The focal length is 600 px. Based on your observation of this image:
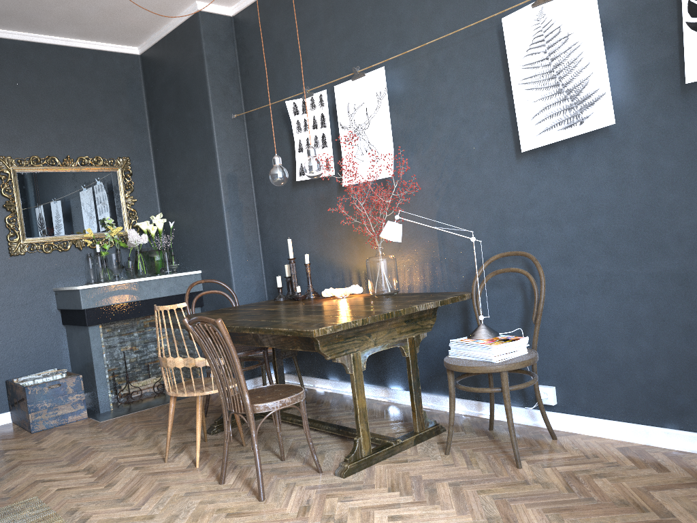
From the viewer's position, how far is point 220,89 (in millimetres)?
4700

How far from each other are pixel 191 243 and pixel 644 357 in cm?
364

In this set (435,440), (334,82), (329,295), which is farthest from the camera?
(334,82)

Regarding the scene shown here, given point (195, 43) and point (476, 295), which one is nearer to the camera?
point (476, 295)

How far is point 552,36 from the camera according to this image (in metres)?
2.76

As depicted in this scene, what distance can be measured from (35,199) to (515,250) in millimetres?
3754

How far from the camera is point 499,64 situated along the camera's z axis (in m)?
3.09

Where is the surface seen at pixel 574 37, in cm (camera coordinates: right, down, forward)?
(101, -104, 268)

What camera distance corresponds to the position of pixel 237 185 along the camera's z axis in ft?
15.6

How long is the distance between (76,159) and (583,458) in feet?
14.5

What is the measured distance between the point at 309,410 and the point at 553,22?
265 centimetres

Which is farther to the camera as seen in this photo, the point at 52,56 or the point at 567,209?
the point at 52,56

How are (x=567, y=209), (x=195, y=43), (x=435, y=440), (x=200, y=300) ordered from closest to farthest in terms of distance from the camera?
(x=567, y=209)
(x=435, y=440)
(x=195, y=43)
(x=200, y=300)

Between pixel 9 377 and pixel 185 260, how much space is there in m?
1.61

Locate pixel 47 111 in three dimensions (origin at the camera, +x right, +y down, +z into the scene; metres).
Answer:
(-2.44, -1.29, 4.88)

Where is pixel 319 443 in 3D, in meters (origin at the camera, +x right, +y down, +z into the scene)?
(-0.16, 0.93, 3.26)

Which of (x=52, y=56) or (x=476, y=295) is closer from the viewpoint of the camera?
(x=476, y=295)

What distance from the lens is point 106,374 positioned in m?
4.58

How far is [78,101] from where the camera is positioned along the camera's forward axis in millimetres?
5051

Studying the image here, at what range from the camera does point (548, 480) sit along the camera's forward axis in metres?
2.47

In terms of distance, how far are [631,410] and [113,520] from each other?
2.36m

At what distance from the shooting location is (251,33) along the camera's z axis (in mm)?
4636

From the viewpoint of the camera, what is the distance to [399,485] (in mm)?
2588
